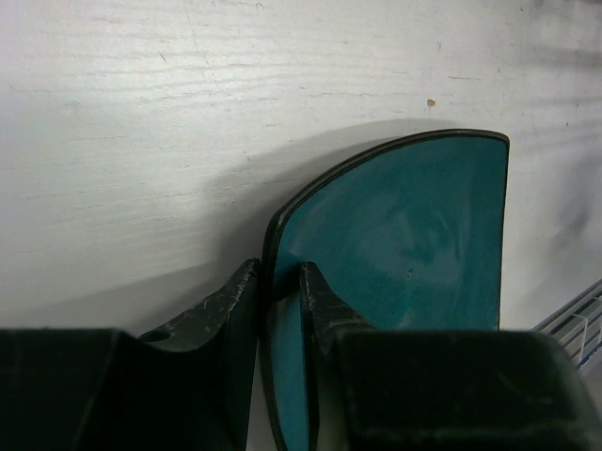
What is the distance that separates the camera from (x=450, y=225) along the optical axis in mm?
205

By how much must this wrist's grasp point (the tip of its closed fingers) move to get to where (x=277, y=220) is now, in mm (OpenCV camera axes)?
(-2, -20, 1)

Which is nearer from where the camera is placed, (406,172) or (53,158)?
(53,158)

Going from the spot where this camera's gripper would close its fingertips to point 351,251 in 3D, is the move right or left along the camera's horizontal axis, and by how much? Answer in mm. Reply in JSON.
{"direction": "right", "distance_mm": 31}

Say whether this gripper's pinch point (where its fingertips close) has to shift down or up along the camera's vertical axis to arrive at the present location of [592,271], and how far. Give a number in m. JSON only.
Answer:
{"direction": "down", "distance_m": 0.032}

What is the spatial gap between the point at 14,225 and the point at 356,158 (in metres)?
0.132

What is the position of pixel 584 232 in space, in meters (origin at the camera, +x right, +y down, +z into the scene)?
(0.305, 0.004, 0.382)

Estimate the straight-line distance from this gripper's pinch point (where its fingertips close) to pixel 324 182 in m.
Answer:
0.041

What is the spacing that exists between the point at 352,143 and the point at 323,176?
0.028 m

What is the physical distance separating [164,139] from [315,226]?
67 mm

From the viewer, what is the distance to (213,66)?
132mm

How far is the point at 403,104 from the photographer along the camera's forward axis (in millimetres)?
191

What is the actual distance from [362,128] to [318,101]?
0.096 ft

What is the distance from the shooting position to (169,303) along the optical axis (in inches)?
5.53

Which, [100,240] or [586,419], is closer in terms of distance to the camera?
[586,419]

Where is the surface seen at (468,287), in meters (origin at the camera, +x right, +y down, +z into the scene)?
(0.109, 0.036, 0.229)

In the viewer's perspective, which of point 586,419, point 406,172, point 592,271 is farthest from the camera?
point 592,271

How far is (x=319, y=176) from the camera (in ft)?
0.542

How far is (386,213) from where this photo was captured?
0.575 feet

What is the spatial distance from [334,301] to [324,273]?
6.0cm

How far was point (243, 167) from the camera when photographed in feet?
0.482

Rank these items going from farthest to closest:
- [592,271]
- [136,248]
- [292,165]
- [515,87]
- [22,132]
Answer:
1. [592,271]
2. [515,87]
3. [292,165]
4. [136,248]
5. [22,132]

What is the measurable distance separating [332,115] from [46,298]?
0.131 meters

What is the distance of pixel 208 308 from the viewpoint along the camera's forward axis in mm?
94

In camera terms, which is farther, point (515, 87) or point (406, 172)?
point (515, 87)

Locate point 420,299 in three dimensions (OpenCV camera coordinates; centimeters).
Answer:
(6.9, 3.8, 20.1)

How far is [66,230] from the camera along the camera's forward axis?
0.381 ft
